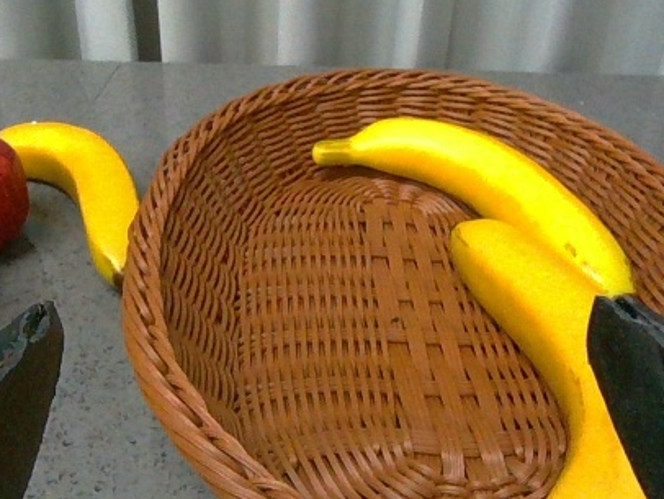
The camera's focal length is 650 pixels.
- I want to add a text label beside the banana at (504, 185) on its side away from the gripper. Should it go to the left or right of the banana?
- Right
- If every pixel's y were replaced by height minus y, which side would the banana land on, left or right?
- Right
